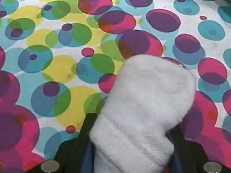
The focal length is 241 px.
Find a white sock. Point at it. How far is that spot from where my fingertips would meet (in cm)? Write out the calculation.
Where the fingertips would meet: pixel (130, 123), depth ≈ 12.9 cm
White sock: pixel (145, 112), depth ≈ 9.1 cm
Forward = object depth - fingertip depth = 9.1 - 12.9 = -3.8 cm
Right of the fingertips ≈ 0.5 cm
Down from the fingertips ≈ -1.5 cm
Straight-line distance = sqrt(forward^2 + right^2 + down^2) = sqrt((-3.8)^2 + 0.5^2 + (-1.5)^2) = 4.1 cm
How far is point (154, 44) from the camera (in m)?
0.17
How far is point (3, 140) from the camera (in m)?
0.12
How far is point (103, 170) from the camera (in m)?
0.09
